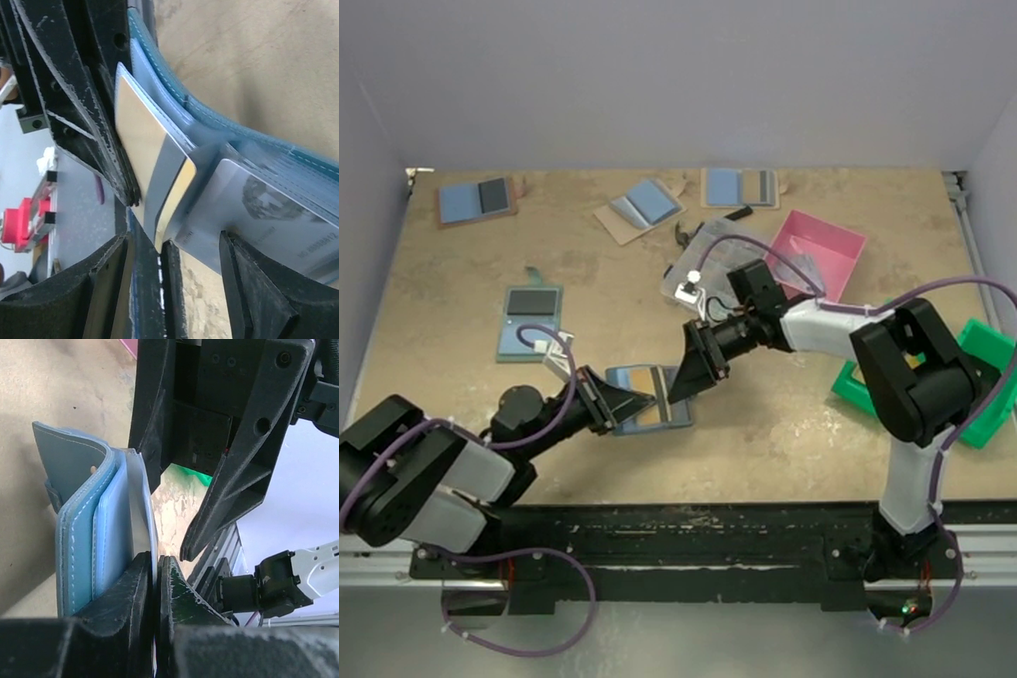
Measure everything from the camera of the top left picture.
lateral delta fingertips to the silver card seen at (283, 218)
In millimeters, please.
Just about 41 mm to the right.

